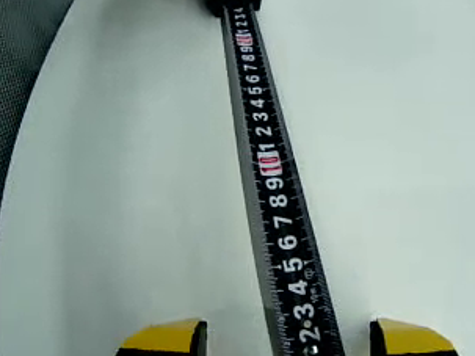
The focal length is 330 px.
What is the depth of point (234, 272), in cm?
14.4
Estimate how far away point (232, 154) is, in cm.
17.5
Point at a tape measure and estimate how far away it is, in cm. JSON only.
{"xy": [290, 272], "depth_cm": 13.1}
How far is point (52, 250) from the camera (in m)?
0.15
